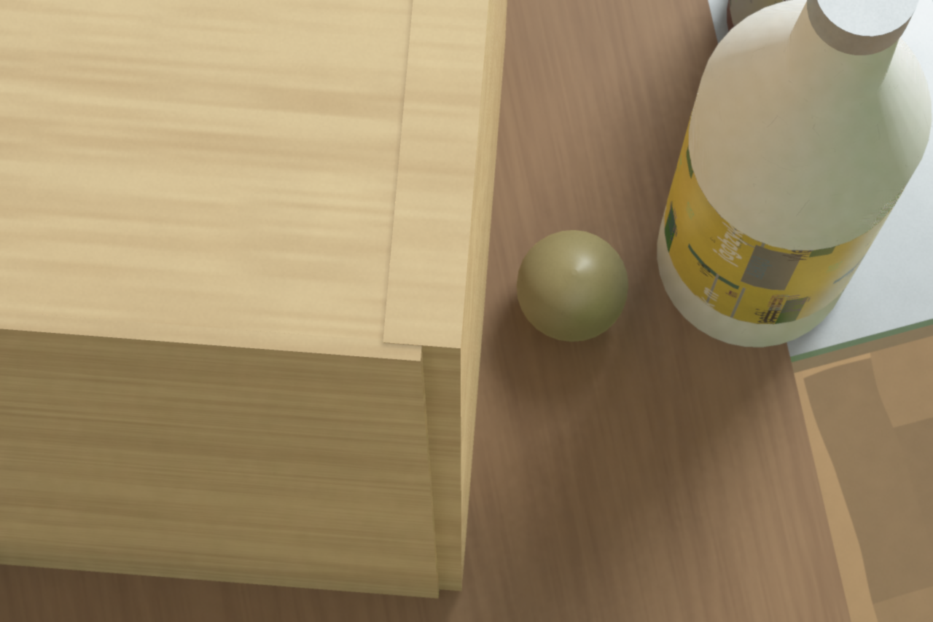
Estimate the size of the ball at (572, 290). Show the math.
Real size: about 4.2 cm
Endpoints: (572, 230), (572, 341)
Size in the image = 341 - 230 = 111 px
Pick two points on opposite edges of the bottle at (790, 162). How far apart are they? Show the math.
Real size: about 7.6 cm
Endpoints: (686, 133), (901, 193)
Size in the image = sqrt((901 - 686)^2 + (193 - 133)^2) = 223 px
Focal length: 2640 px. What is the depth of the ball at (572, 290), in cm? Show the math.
Depth = focal length * real size / size in the image = 2640 * 4.2 / 111 = 99.9 cm
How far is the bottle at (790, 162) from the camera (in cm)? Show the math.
Depth = focal length * real size / size in the image = 2640 * 7.6 / 223 = 90.0 cm
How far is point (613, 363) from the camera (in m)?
1.028
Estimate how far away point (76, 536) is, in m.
0.916
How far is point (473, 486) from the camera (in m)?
1.017
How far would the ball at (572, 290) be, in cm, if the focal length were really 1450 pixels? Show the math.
Depth = focal length * real size / size in the image = 1450 * 4.2 / 111 = 54.9 cm
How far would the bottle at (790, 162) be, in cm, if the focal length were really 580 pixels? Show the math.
Depth = focal length * real size / size in the image = 580 * 7.6 / 223 = 19.8 cm
